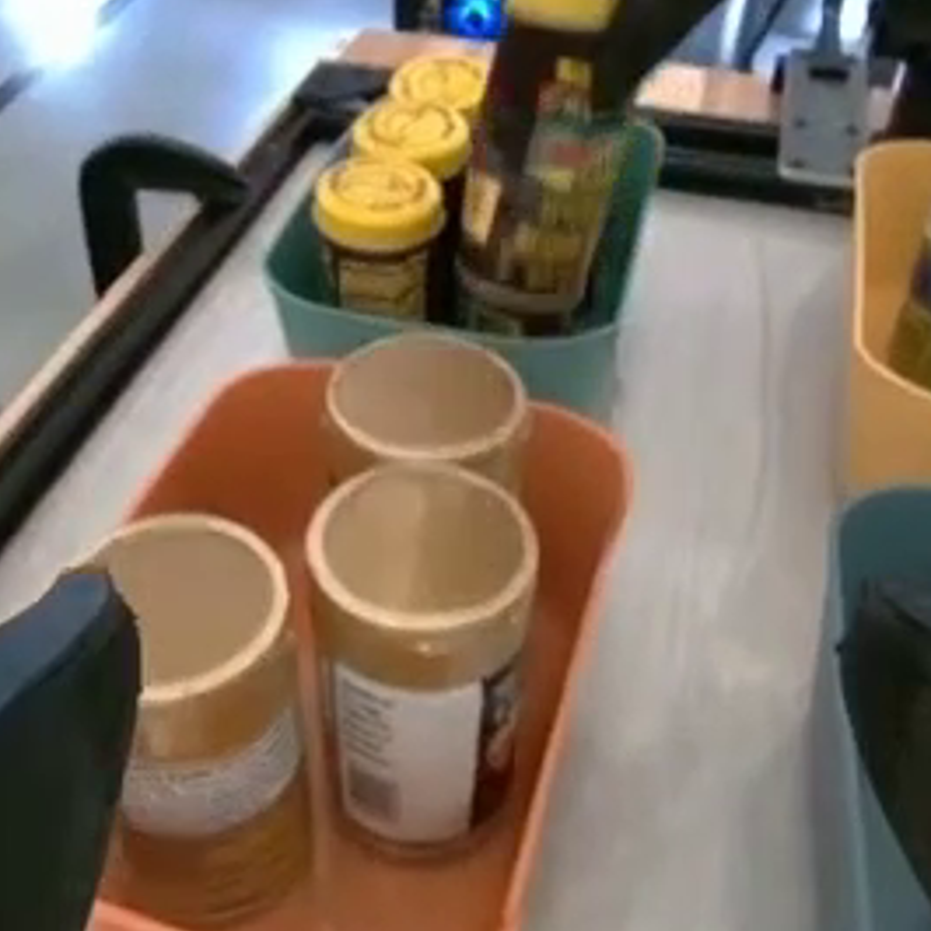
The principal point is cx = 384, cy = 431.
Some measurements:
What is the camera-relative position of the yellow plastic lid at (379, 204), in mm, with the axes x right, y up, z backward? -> (-2, 84, -423)
